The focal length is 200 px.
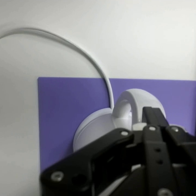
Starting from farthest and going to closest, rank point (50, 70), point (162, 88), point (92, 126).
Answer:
point (162, 88) → point (50, 70) → point (92, 126)

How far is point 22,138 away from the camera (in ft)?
1.145

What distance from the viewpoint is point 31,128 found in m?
0.347

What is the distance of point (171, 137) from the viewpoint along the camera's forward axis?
0.378 ft

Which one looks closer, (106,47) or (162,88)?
(106,47)

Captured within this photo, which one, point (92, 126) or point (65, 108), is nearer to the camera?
point (92, 126)

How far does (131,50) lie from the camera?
33.7cm

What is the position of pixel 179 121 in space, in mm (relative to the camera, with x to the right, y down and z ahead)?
(158, 46, 373)

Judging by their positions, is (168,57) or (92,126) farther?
(168,57)

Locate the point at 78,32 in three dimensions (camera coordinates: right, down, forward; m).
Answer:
(-0.031, -0.104, 0.324)

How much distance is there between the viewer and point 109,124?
0.290m

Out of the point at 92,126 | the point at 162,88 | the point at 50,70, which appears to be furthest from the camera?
the point at 162,88

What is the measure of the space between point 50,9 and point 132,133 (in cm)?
26.6

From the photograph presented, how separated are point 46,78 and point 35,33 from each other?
71 mm

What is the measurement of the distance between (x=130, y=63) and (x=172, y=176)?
0.282 m

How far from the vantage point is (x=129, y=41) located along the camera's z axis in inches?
13.14

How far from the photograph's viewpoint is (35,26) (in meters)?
0.316

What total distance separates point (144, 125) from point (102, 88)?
206mm

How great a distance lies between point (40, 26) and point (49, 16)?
2.0 cm

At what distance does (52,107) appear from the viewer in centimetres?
34.3

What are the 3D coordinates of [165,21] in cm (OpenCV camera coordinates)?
(11.5, -13.0, 33.3)

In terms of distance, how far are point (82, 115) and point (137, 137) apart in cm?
23.0

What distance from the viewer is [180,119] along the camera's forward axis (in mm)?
373
